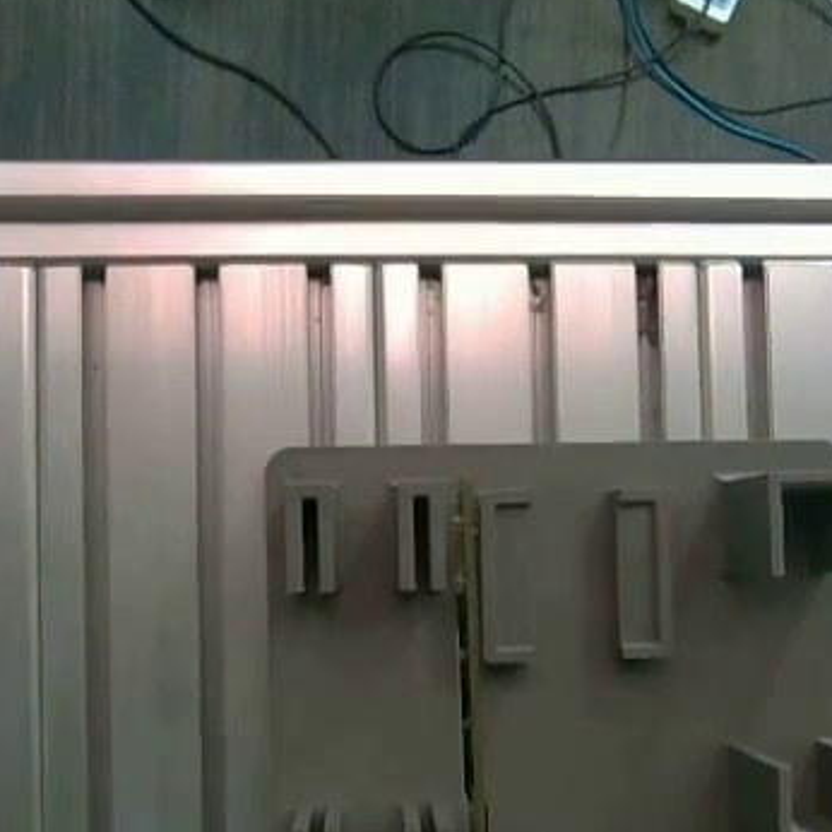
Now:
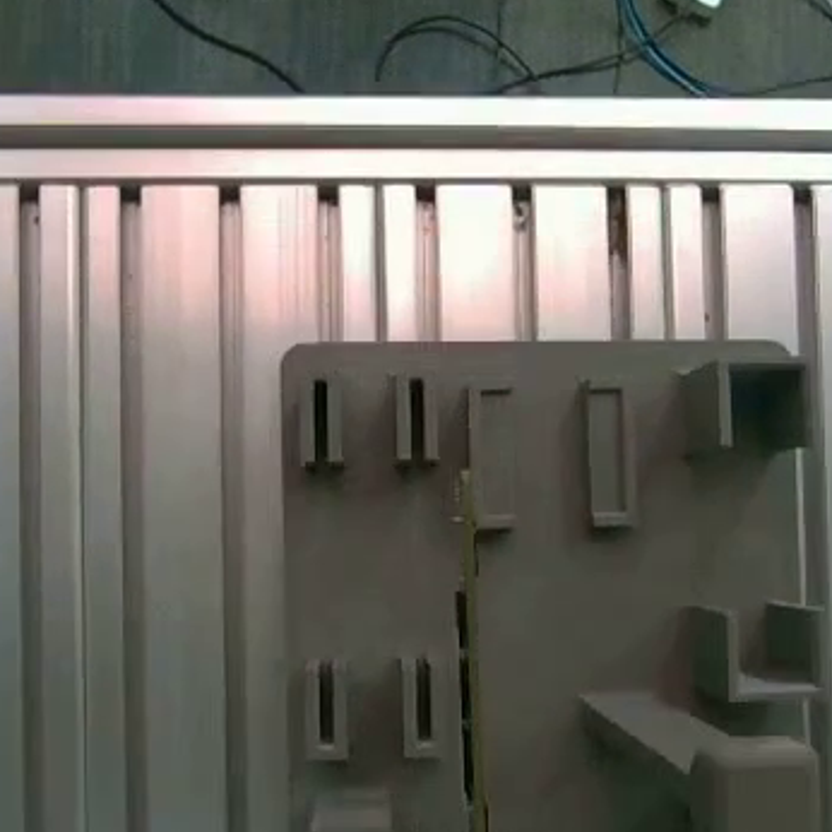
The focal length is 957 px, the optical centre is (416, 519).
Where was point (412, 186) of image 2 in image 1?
[415, 264]
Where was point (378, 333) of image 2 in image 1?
[377, 431]
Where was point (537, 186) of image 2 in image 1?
[557, 264]
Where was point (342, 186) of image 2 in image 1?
[335, 264]
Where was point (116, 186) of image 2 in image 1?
[77, 265]
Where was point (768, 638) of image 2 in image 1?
[819, 783]
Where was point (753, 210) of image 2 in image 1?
[801, 290]
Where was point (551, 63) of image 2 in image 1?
[555, 81]
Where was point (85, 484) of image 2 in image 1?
[42, 607]
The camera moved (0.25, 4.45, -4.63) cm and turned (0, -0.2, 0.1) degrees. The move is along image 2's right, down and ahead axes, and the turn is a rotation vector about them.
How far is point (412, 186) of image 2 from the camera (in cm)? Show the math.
Same point in image 1: (415, 264)
Lens distortion: small
With the camera's turn undone = (415, 264) rotated by (0, 0.2, -0.1) degrees = (418, 264)
Parallax in y = 264 − 186 = 78 px
Pixels from centre = 264 − 519 = -255 px
Depth = (focal length × move down − pixels from centre × move ahead) / parallax = (957 × 4.45 − (-255) × (-4.63)) / 78 = (4258.65 − 1180.65) / 78 = 3078 / 78 = 39.5 cm
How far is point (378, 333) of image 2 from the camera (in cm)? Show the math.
Same point in image 1: (377, 431)
Lens distortion: small
With the camera's turn undone = (377, 431) rotated by (0, 0.2, -0.1) degrees = (380, 431)
Parallax in y = 431 − 333 = 98 px
Pixels from centre = 431 − 519 = -88 px
Depth = (focal length × move down − pixels from centre × move ahead) / parallax = (957 × 4.45 − (-88) × (-4.63)) / 98 = (4258.65 − 407.44) / 98 = 3851.21 / 98 = 39.3 cm
